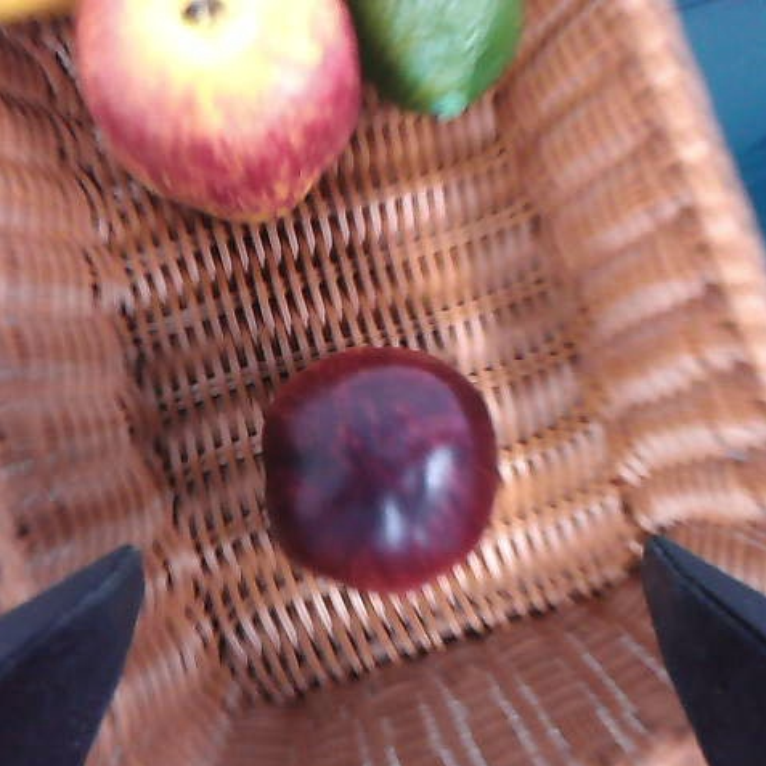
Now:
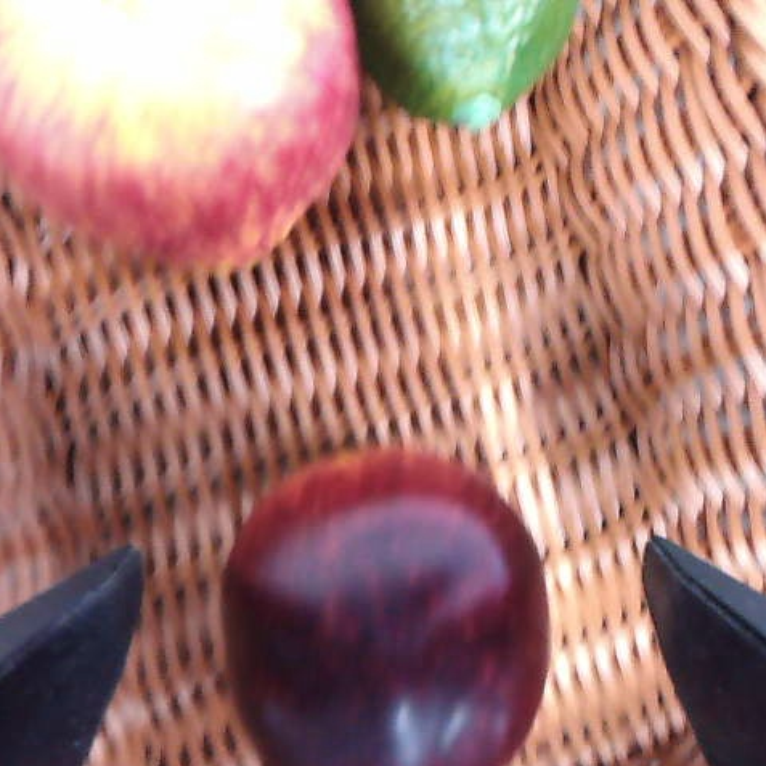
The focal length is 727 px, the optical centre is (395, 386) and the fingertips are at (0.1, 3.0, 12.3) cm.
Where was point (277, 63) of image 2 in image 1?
[304, 64]
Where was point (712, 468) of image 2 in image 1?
[630, 374]
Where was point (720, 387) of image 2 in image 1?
[634, 310]
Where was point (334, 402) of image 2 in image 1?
[342, 328]
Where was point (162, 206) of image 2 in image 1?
[224, 164]
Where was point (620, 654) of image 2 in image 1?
[564, 525]
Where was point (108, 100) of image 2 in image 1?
[194, 86]
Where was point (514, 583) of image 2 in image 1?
[469, 423]
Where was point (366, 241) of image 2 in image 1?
[366, 206]
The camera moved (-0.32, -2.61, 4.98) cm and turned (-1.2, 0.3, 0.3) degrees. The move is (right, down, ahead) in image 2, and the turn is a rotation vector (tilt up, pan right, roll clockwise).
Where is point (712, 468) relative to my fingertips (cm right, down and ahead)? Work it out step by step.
Match in image 1: (630, 374)
Lens distortion: small
With the camera's turn undone = (630, 374) rotated by (1.2, -0.3, -0.3) degrees = (626, 358)
Shift in y = 358 − 468 = -110 px
Pixels from centre = 358 − 386 = -28 px
Depth = (focal length × move down − pixels from centre × move ahead) ÷ shift = (727 × (-2.61) − (-28) × 4.98) ÷ (-110) = (-1897.47 − (-139.44)) ÷ (-110) = -1758.03 ÷ (-110) = 16.0 cm
Right of the camera = (x − centre x) × depth ÷ focal length = (712 − 395) × 16.0 ÷ 727 = 7.0 cm
Down from the camera = (y − centre y) × depth ÷ focal length = (468 − 386) × 16.0 ÷ 727 = 1.8 cm
Offset = (right, down, depth) − fingertips = (7.0, 1.8, 16.0) − (0.1, 3.0, 12.3) = (6.9, -1.2, 3.7) cm
If I closed now, would that point be between the fingertips? no
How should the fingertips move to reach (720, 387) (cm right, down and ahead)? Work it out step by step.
Match in image 1: (634, 310)
Lens distortion: small
With the camera's turn undone = (634, 310) rotated by (1.2, -0.3, -0.3) degrees = (630, 293)
Shift in y = 293 − 387 = -94 px
Pixels from centre = 293 − 386 = -93 px
Depth = (focal length × move down − pixels from centre × move ahead) ÷ shift = (727 × (-2.61) − (-93) × 4.98) ÷ (-94) = (-1897.47 − (-463.14)) ÷ (-94) = -1434.33 ÷ (-94) = 15.3 cm
Right of the camera = (x − centre x) × depth ÷ focal length = (720 − 395) × 15.3 ÷ 727 = 6.8 cm
Down from the camera = (y − centre y) × depth ÷ focal length = (387 − 386) × 15.3 ÷ 727 = 0.0 cm
Offset = (right, down, depth) − fingertips = (6.8, 0.0, 15.3) − (0.1, 3.0, 12.3) = (6.7, -3.0, 3.0) cm
If I closed now, would that point be between the fingertips? no
